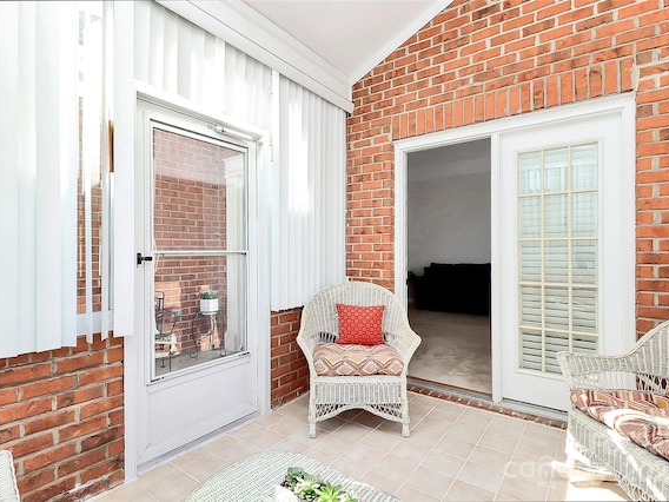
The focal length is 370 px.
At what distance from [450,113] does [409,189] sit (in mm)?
4428

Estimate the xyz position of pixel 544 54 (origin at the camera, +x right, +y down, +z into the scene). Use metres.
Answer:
(1.49, -1.39, 2.60)

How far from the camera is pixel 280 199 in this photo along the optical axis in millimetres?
2859

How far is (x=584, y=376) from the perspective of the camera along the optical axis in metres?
2.03

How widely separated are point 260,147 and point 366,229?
1265 millimetres

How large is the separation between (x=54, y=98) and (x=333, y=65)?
7.73 feet

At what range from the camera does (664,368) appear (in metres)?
2.00

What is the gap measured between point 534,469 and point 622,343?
1077mm

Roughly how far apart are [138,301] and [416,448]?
1.87 meters

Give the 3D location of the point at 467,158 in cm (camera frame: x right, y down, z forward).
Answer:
(236, -164, 653)

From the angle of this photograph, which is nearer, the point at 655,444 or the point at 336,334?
the point at 655,444

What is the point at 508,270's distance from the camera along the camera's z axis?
290cm

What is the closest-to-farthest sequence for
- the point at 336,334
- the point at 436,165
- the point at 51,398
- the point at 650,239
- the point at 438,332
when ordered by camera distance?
the point at 51,398
the point at 650,239
the point at 336,334
the point at 438,332
the point at 436,165

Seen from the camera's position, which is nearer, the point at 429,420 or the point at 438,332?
the point at 429,420

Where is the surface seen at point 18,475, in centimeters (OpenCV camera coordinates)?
(-138, 98, 161)

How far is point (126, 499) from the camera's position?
1.83m

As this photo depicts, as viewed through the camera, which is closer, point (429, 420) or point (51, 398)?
point (51, 398)

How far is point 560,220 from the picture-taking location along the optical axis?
270 cm

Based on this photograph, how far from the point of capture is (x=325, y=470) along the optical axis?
5.20ft

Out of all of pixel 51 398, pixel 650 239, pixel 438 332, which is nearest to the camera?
pixel 51 398

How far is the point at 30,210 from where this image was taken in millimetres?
1586

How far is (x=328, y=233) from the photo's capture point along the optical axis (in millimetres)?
3396

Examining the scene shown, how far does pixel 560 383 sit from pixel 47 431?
3115 mm
